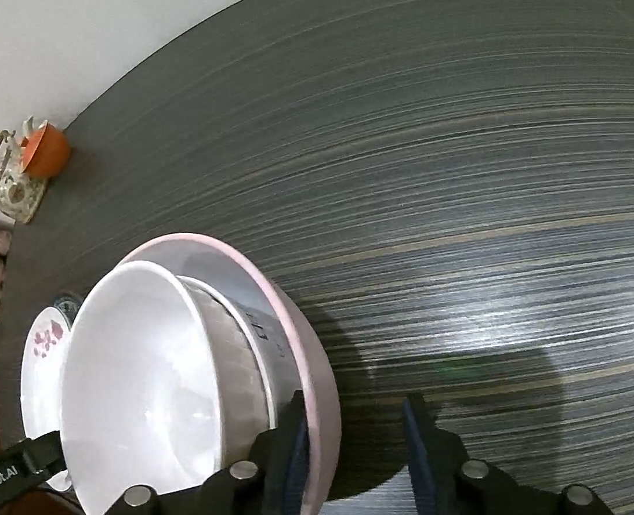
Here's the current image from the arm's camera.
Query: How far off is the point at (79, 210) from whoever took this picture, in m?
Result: About 0.363 m.
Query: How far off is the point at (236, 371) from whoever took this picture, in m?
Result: About 0.096 m.
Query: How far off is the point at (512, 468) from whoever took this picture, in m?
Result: About 0.123 m.
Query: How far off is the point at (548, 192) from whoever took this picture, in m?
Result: About 0.154 m.
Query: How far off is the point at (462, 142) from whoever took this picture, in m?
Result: About 0.183 m.
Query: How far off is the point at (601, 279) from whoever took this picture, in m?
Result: About 0.131 m.
